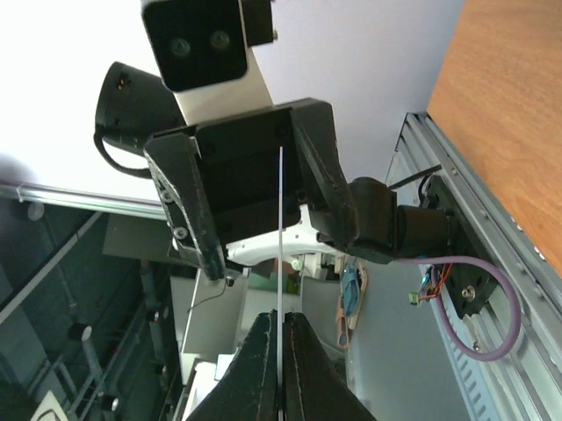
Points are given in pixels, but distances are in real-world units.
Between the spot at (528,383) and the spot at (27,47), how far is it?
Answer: The distance separating the spot at (27,47) and the spot at (528,383) is roughly 34.0 in.
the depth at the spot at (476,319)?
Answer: The depth of the spot at (476,319) is 13.2 in.
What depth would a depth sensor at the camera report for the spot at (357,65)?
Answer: From where the picture was taken, the spot at (357,65) is about 23.7 in away.
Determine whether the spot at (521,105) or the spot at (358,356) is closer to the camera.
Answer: Depth-wise, of the spot at (521,105) and the spot at (358,356), the nearer is the spot at (521,105).
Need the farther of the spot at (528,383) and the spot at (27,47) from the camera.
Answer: Of the spot at (528,383) and the spot at (27,47), the one with the larger depth is the spot at (27,47).
